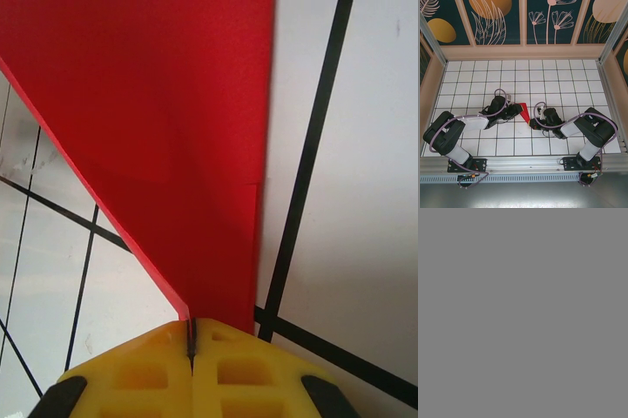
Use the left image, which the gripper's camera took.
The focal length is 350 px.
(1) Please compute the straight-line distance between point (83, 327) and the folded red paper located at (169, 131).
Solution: 0.103 metres
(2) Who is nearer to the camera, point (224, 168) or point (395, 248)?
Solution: Point (395, 248)
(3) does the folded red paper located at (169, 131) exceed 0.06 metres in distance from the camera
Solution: Yes
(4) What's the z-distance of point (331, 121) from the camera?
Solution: 0.082 metres
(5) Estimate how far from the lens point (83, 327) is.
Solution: 0.155 metres
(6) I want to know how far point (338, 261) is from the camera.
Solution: 0.078 metres
